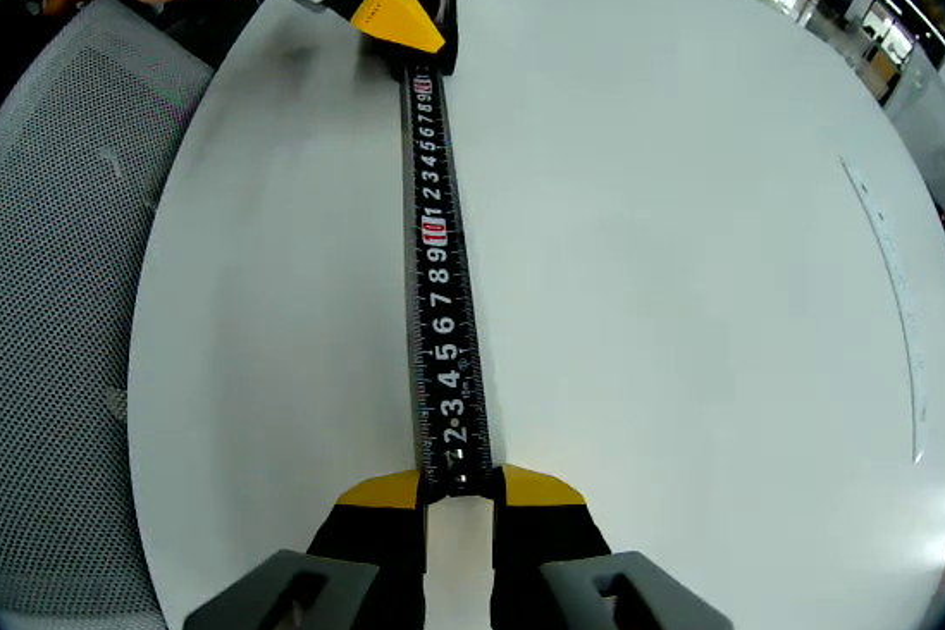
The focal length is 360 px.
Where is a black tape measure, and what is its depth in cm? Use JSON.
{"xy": [448, 388], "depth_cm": 11.8}
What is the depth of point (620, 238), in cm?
15.3
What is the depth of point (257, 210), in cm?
16.5
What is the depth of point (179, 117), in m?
0.218
